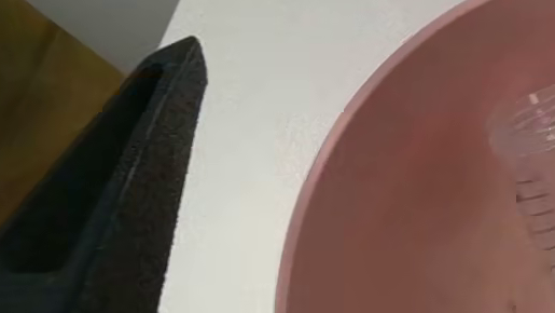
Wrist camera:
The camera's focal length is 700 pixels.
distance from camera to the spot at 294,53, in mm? About 247 mm
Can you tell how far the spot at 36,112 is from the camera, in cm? About 123.8 cm
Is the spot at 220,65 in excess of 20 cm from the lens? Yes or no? Yes
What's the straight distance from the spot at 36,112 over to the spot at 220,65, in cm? About 105.1 cm
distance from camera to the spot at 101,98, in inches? About 47.6 in
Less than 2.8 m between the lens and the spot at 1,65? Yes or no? Yes
